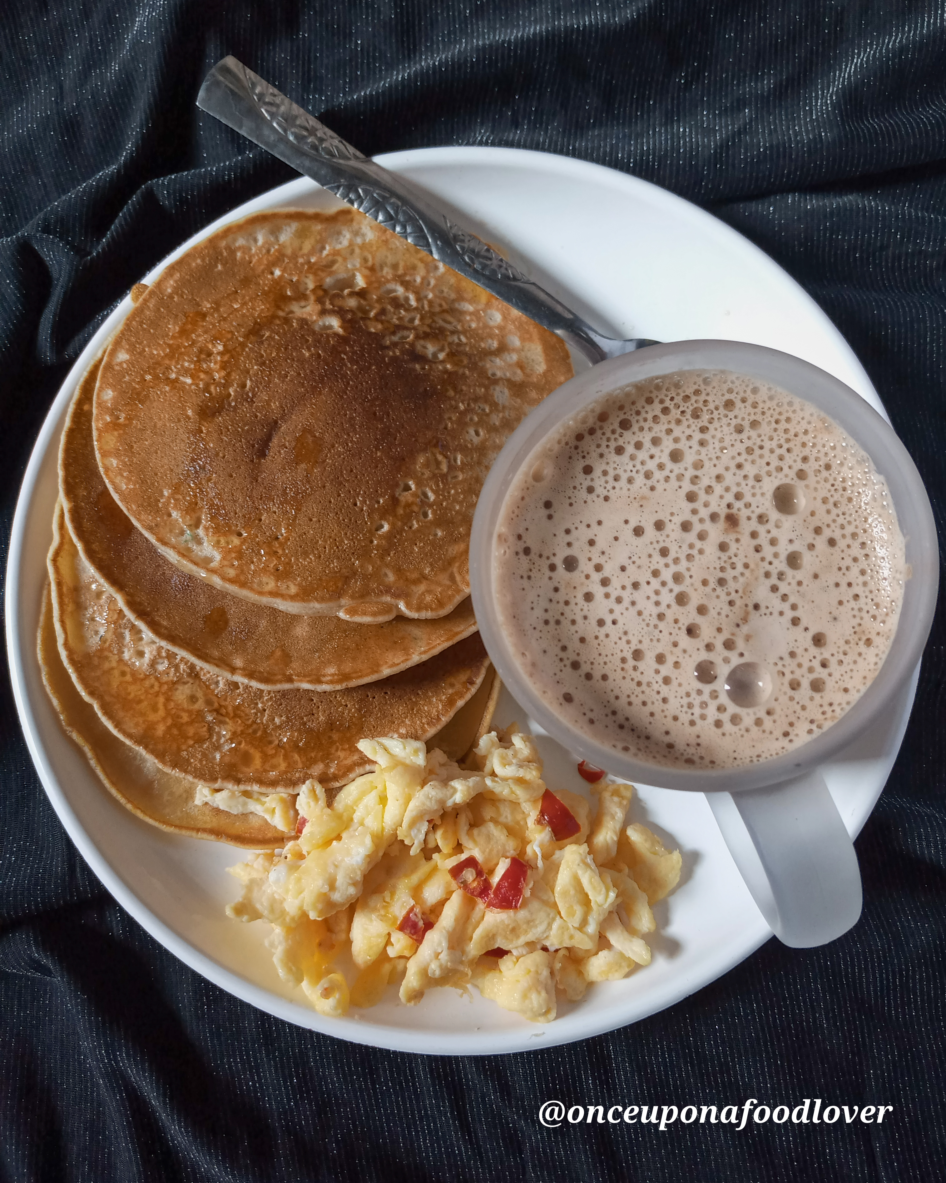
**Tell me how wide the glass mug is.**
8.6 centimetres

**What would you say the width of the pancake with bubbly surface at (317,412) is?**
10.6 centimetres

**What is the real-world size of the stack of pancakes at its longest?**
14.5 centimetres

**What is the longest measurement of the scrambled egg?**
9.9 centimetres

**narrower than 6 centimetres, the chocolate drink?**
no

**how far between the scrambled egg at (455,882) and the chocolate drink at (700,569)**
9.1 centimetres

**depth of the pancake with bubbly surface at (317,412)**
25.6 centimetres

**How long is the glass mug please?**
12.4 centimetres

